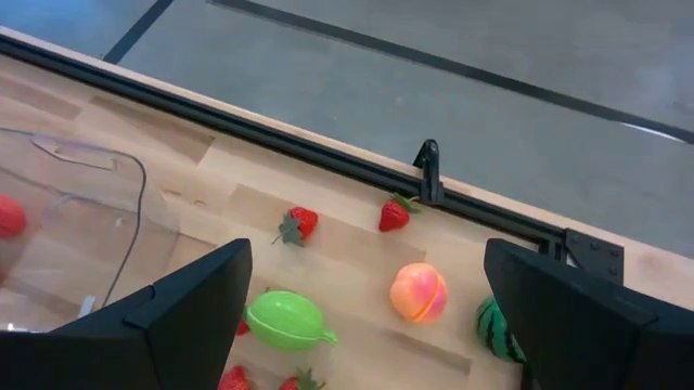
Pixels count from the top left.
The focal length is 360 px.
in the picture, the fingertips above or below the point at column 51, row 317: above
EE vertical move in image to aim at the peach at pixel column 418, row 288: down
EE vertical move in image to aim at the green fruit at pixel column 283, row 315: down
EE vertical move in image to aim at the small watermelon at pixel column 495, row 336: down
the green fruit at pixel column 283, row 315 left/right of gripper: left
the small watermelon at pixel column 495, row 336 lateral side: right
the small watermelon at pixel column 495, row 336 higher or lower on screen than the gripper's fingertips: lower
